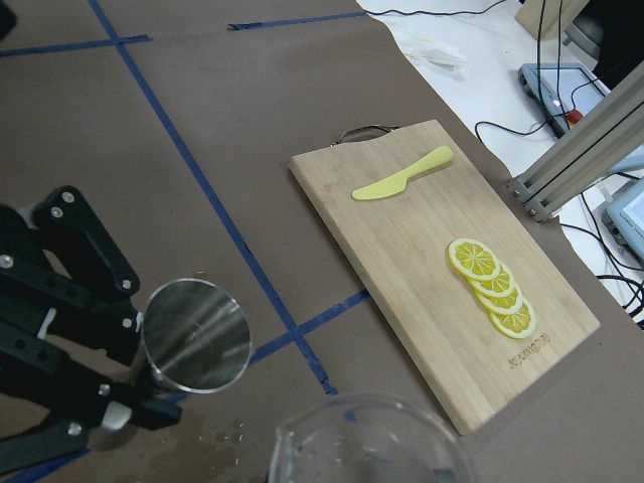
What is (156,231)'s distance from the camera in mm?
435

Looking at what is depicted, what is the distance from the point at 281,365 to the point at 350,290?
108 millimetres

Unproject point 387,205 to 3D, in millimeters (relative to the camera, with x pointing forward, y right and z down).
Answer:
(523, 73, -38)

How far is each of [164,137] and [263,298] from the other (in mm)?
207

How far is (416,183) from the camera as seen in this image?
1.823ft

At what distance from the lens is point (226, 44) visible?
0.604 metres

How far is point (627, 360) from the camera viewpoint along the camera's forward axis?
542 mm

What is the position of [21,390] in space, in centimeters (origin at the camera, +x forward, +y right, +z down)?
(19.5, -12.7, 6.4)

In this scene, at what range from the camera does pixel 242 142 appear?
52.6cm

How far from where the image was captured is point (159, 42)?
56.7 cm

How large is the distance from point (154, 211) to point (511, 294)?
1.244 feet

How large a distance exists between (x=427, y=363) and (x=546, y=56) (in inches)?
38.40

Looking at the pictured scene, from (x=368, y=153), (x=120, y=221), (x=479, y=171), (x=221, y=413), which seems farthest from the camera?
(x=479, y=171)

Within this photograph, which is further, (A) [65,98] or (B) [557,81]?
(B) [557,81]

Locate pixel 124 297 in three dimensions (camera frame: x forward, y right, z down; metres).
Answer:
(0.238, -0.102, 0.029)

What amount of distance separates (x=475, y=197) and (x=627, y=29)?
1.025m

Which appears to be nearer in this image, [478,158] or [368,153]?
[368,153]

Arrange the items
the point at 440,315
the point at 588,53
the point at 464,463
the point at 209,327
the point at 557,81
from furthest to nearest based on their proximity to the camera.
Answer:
the point at 588,53
the point at 557,81
the point at 440,315
the point at 464,463
the point at 209,327

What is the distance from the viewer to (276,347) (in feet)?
1.359

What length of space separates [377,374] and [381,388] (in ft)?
0.043

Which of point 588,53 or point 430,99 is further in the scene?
point 588,53

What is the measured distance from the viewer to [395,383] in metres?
0.433

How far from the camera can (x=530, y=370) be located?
1.537 ft
